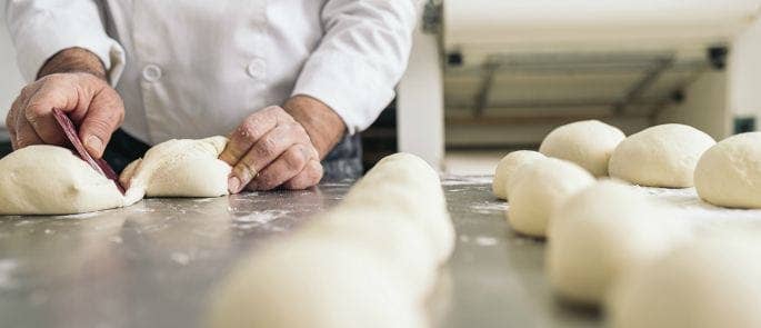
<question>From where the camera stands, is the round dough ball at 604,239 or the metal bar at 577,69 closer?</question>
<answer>The round dough ball</answer>
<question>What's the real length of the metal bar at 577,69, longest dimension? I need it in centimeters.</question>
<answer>Roughly 48.8 centimetres</answer>
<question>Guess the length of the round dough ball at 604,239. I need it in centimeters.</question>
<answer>Roughly 10.1 centimetres</answer>
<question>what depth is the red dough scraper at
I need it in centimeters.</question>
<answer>Roughly 104.3 centimetres</answer>
